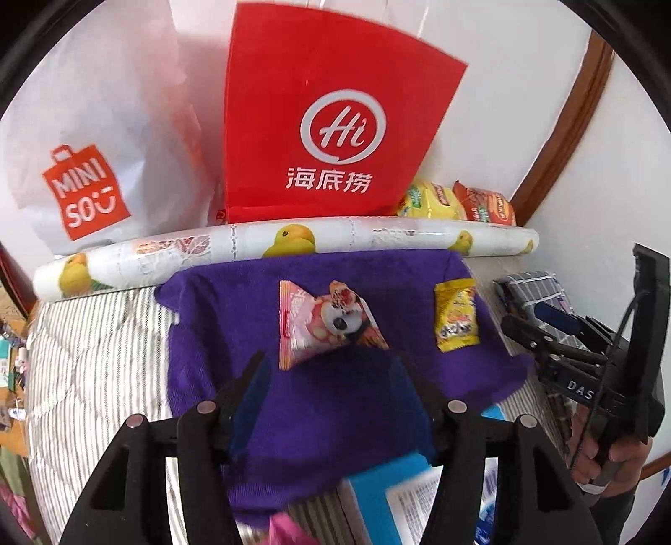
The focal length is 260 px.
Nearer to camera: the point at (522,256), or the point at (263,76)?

point at (263,76)

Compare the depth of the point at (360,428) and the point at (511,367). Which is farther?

point at (511,367)

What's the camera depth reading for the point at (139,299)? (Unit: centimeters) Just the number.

22.4

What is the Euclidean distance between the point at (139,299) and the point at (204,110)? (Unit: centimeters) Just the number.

23.1

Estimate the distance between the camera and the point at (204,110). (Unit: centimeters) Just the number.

22.4

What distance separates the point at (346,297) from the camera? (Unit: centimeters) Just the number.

21.6

